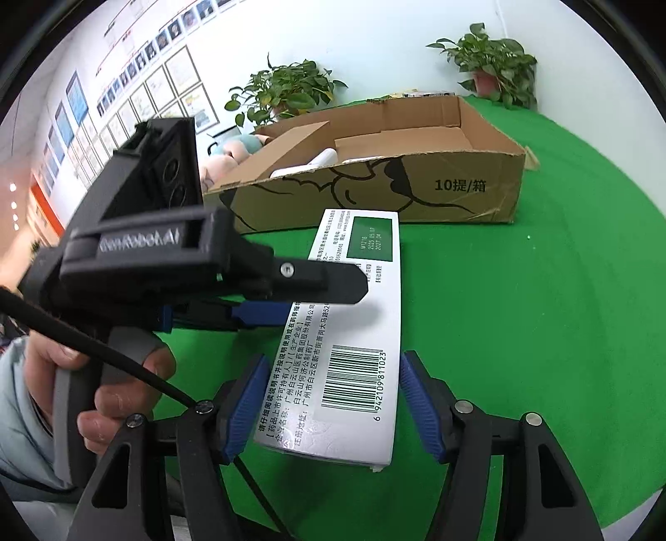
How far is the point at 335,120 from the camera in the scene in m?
0.485

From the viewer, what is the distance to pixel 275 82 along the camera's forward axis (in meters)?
0.858

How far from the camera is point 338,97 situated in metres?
1.061

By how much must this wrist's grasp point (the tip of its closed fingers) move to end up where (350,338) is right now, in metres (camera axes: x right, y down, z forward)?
(0.008, -0.010, 0.005)

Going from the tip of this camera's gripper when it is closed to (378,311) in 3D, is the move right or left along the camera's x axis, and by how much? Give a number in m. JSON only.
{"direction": "right", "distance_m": 0.025}

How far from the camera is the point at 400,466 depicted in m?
0.119

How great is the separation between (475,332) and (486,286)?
0.045m

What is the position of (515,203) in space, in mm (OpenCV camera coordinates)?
(176, -83, 194)

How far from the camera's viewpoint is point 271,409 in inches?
4.43

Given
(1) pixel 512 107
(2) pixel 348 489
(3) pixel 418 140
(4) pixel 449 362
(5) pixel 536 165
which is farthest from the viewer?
(1) pixel 512 107

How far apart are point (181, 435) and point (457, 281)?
8.21 inches

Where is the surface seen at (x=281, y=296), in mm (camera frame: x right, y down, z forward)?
(-23, 3, 113)

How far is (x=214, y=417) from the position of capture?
74 millimetres

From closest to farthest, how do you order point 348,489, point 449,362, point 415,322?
point 348,489 → point 449,362 → point 415,322

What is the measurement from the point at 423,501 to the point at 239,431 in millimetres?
111

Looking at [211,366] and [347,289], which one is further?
[211,366]

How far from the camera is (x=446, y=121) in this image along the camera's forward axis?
0.425 metres

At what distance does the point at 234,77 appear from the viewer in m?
1.024

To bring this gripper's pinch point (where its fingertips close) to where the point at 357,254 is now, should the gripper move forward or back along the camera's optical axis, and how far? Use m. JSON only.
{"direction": "forward", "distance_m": 0.050}

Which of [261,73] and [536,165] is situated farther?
[261,73]

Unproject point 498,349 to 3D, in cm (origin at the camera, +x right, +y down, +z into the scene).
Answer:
(11.4, 4.2, 14.8)

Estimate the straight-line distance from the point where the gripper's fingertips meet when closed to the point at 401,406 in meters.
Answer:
0.057

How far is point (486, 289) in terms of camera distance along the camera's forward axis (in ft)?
0.597

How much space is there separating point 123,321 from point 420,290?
0.674 ft

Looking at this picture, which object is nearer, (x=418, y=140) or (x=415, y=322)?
(x=415, y=322)

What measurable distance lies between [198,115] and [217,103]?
187mm

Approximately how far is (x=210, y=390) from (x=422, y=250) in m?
0.227
